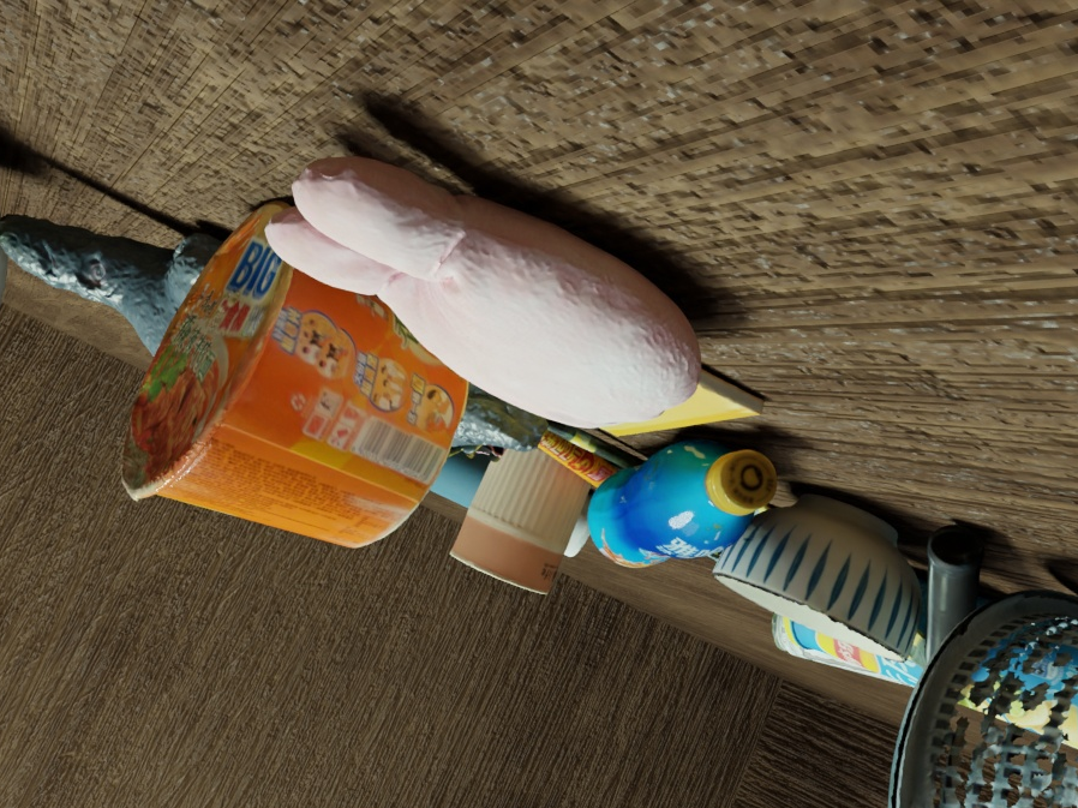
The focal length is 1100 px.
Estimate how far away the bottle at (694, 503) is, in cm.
62.4
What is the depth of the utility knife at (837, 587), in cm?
68.9
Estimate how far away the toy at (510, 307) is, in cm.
40.0
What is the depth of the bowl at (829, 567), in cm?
62.2
